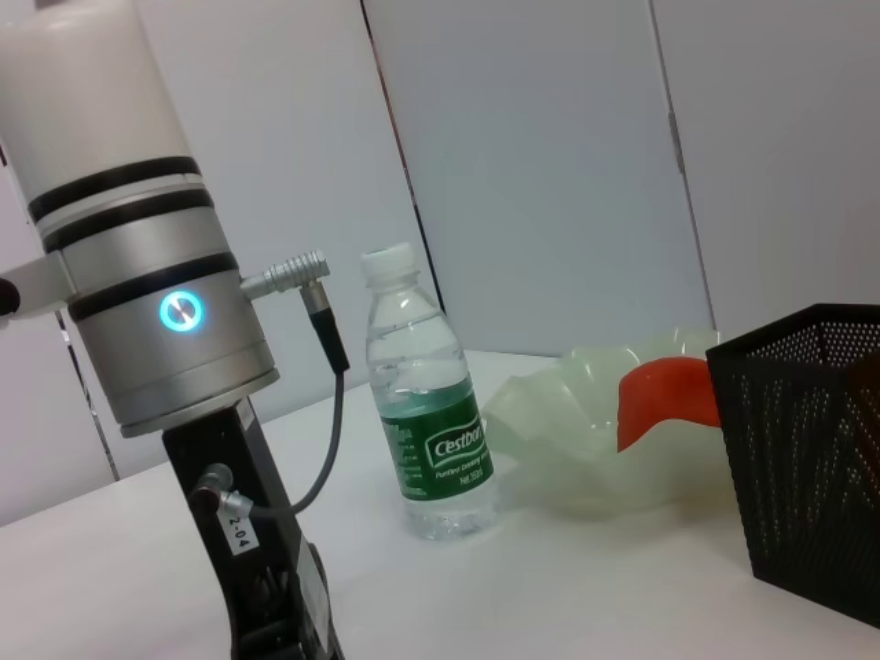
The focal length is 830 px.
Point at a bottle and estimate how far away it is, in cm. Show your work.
Location: (426, 398)
Edge pixels: (385, 249), (461, 535)
Size in the image = sqrt((461 - 385)^2 + (535 - 249)^2) = 296 px
Physical size ≈ 17.6 cm
Distance = focal length * physical size / size in the image = 830 * 17.6 / 296 = 49.4 cm
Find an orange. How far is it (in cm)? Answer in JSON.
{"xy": [667, 398], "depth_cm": 47.3}
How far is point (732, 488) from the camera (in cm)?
45.6
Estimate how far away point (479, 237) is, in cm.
90.9
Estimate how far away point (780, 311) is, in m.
0.618
